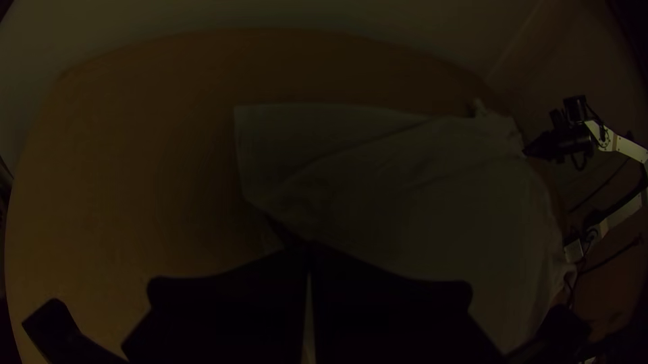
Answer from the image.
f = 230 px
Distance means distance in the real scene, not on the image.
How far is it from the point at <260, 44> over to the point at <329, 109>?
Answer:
0.185 metres.
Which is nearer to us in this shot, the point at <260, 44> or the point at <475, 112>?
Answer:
The point at <260, 44>.
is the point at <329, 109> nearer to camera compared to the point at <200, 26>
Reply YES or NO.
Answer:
YES.
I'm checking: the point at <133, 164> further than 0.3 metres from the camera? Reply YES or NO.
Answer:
NO.
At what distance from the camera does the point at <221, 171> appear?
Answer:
0.176 metres.
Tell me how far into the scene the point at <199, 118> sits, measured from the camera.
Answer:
0.199 metres.
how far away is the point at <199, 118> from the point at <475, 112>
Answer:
0.471 metres.
